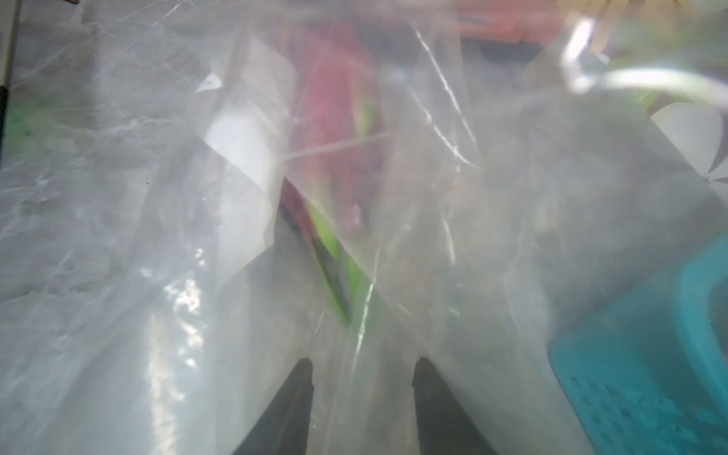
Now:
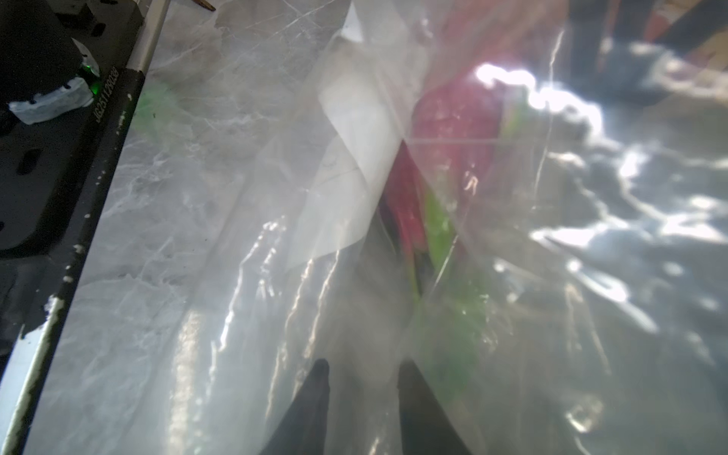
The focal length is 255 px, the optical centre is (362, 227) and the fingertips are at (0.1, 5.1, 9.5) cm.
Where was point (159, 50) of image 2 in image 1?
[19, 58]
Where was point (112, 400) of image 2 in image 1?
[38, 394]
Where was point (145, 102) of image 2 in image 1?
[15, 121]
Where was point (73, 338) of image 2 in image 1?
out of view
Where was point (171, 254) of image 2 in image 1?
[73, 267]
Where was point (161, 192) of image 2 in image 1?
[51, 210]
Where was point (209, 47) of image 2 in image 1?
[78, 49]
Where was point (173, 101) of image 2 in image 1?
[47, 116]
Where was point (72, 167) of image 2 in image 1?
out of view
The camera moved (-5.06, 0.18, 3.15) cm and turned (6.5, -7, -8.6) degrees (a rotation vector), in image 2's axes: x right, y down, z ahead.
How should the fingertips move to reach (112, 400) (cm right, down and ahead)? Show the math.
In image 1: (38, 394)
Lens distortion: small, but non-square pixels can throw off triangulation
Depth by eye: about 10.2 cm
Right of the camera: about -10.0 cm
Down from the camera: about 6.5 cm
Offset = (right, down, depth) - fingertips = (-10.0, 6.5, 10.2) - (0.1, 5.1, 9.5) = (-10.1, 1.4, 0.7) cm
If I closed now, would that point be between the fingertips? no
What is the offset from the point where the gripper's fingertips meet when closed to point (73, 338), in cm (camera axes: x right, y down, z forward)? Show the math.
In image 1: out of view, so can't triangulate
Depth by eye: about 10.9 cm
Right of the camera: about -12.4 cm
Down from the camera: about 4.5 cm
Offset = (right, down, depth) - fingertips = (-12.4, 4.5, 10.9) - (0.1, 5.1, 9.5) = (-12.5, -0.6, 1.4) cm
If I closed now, would that point be between the fingertips? no
